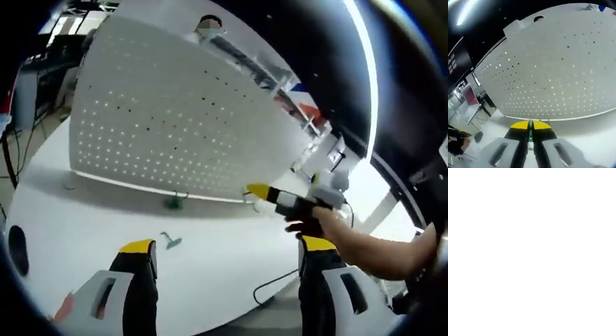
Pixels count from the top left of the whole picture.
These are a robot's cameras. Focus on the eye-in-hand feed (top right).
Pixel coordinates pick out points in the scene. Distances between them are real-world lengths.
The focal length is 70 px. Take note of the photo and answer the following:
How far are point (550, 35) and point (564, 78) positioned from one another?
122mm

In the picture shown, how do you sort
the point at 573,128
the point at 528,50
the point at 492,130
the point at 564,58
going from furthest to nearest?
the point at 492,130 → the point at 573,128 → the point at 528,50 → the point at 564,58

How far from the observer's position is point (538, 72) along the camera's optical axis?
8.51 inches

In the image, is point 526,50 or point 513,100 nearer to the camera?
point 526,50

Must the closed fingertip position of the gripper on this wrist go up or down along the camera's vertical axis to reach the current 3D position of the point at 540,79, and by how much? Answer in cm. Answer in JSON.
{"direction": "up", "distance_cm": 7.3}

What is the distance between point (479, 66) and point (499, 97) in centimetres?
19.8

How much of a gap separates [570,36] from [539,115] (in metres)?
0.321

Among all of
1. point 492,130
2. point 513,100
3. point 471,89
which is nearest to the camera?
point 513,100

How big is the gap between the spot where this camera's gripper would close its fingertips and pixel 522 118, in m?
0.310

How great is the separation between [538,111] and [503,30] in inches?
133.76

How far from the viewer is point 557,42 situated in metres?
0.154

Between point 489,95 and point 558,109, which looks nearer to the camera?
point 558,109

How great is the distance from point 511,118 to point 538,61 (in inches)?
15.70

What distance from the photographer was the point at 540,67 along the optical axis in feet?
0.673

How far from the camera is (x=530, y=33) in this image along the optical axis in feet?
0.530

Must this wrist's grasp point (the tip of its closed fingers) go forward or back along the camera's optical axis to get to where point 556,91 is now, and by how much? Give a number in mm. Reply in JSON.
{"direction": "forward", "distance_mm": 101}

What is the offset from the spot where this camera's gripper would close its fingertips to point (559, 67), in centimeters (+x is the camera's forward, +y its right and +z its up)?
(6.0, 6.7, 10.1)

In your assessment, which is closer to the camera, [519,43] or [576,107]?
[519,43]

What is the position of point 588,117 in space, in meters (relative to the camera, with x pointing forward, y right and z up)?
(0.224, 0.246, -0.139)

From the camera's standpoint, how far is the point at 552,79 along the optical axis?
0.211 meters

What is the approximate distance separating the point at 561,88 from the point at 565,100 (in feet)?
0.173

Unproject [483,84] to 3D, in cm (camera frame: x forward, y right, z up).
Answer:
(37.2, -29.0, -0.3)

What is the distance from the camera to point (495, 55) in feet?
0.771

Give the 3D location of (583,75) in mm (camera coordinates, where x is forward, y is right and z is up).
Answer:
(169, 143, 25)

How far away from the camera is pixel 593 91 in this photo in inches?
6.93

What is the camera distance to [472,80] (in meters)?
3.752

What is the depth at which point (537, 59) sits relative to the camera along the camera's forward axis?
196mm
